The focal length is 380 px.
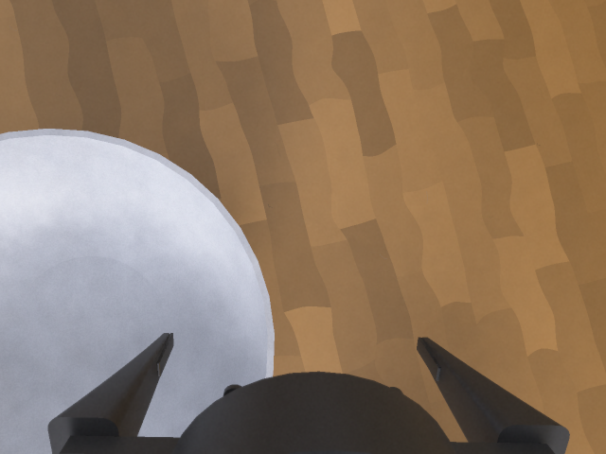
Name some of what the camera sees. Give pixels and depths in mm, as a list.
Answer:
- bowl (50, 292): 191 mm

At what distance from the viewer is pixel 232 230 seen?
0.550ft

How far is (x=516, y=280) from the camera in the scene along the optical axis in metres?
0.25

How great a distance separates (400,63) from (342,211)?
0.10 metres

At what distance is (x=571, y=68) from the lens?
0.27m

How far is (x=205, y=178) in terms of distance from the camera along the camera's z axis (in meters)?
0.22

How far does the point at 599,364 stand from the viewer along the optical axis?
0.825ft

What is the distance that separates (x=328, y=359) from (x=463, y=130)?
0.17m

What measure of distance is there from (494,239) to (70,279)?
251 mm

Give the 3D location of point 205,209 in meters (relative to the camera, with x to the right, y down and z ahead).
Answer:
(-0.046, -0.008, 0.173)

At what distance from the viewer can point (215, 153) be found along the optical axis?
0.721ft

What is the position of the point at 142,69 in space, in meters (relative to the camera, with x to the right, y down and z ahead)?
(-0.096, -0.094, 0.217)

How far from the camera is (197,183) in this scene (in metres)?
0.17

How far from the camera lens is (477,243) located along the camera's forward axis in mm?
245

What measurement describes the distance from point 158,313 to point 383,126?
17.4 centimetres
